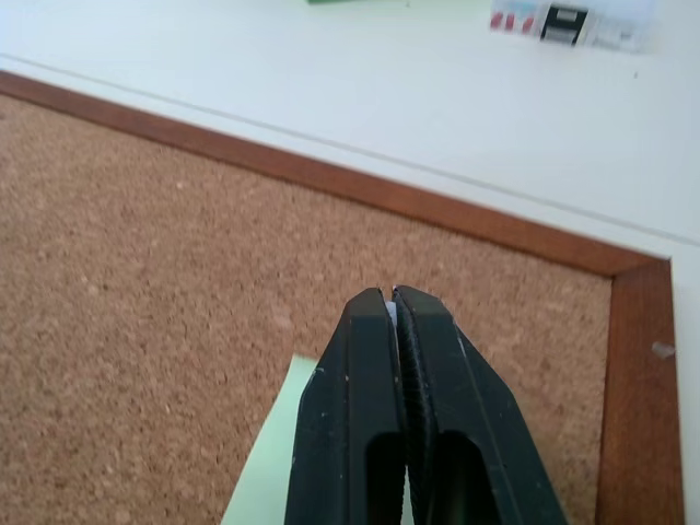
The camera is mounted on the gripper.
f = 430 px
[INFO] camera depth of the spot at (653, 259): 151 mm
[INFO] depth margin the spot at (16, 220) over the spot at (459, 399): 102 mm
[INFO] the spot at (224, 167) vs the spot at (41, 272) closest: the spot at (41, 272)
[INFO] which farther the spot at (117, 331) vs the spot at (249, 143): the spot at (249, 143)
